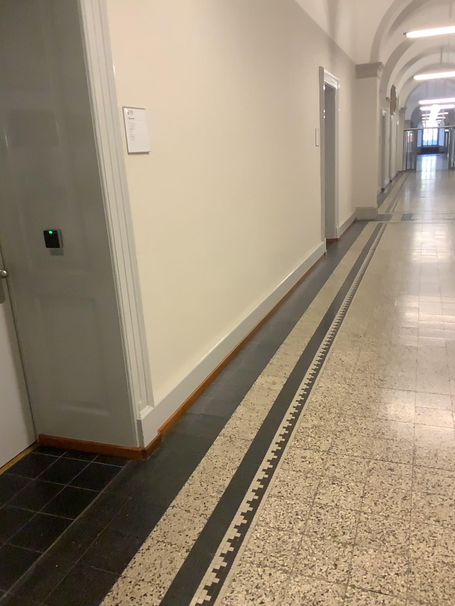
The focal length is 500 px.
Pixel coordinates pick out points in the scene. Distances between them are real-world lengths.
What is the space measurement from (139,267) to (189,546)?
1331 millimetres

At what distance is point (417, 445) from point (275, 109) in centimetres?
344

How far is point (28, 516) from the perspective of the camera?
2230mm

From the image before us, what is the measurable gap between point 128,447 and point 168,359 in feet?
1.84

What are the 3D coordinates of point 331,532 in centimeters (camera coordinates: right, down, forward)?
(42, 95, 202)

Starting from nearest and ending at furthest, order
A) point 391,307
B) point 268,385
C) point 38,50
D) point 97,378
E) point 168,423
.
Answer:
point 38,50
point 97,378
point 168,423
point 268,385
point 391,307

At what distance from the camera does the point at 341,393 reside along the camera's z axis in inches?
125

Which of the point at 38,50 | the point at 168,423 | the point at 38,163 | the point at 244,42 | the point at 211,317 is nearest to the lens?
the point at 38,50

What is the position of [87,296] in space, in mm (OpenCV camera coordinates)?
(-679, -2, 2463)

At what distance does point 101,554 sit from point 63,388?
962 millimetres

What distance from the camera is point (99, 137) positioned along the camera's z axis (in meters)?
2.25

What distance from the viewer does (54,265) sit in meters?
2.49

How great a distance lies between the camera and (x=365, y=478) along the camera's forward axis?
2336 mm

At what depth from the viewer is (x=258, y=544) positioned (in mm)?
1980

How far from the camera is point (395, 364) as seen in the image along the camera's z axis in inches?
139

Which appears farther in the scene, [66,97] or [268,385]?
[268,385]

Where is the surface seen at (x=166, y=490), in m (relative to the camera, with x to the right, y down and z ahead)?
(-0.28, 0.90, 2.33)

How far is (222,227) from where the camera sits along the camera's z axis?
371 centimetres

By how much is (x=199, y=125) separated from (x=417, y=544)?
8.53 ft

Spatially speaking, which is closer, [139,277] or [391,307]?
[139,277]

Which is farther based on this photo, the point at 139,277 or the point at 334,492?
the point at 139,277

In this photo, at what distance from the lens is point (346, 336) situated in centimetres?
408

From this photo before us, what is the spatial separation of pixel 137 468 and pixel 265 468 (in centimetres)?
64
